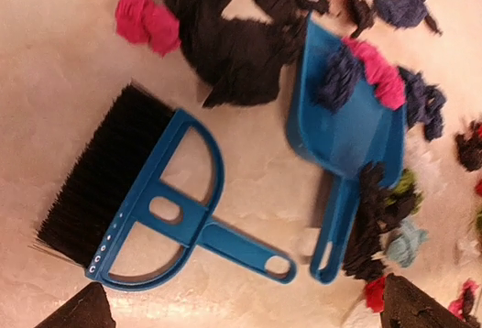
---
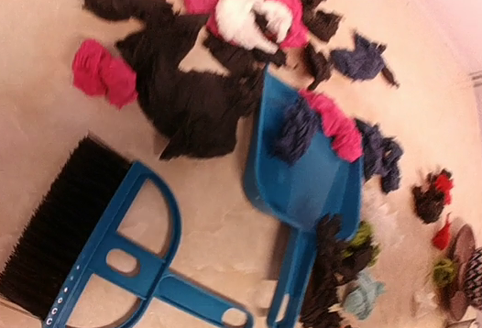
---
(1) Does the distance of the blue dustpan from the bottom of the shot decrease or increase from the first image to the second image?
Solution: Decrease.
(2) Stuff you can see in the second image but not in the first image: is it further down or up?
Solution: Up.
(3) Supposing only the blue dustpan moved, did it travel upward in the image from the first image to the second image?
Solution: No.
